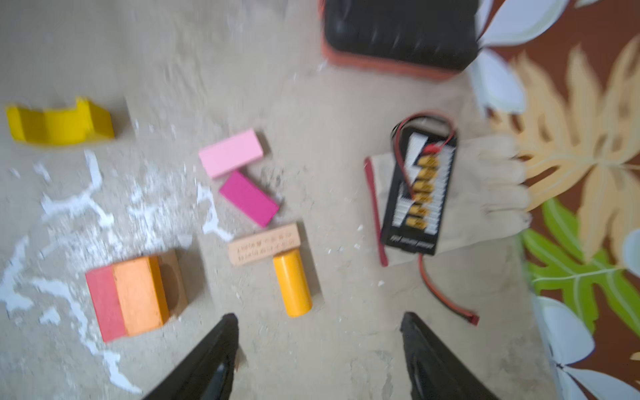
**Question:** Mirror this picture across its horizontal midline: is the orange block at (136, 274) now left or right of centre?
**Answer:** left

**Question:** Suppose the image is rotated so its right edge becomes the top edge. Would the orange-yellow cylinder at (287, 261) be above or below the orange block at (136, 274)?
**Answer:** above

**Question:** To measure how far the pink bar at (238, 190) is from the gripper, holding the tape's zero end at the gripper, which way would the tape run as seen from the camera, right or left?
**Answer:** left

